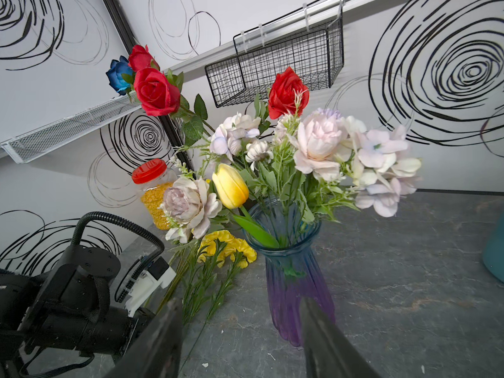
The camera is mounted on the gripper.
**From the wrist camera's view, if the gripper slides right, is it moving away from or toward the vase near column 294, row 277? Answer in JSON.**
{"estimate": "toward"}

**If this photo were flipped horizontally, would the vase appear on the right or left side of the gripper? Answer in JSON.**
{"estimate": "left"}

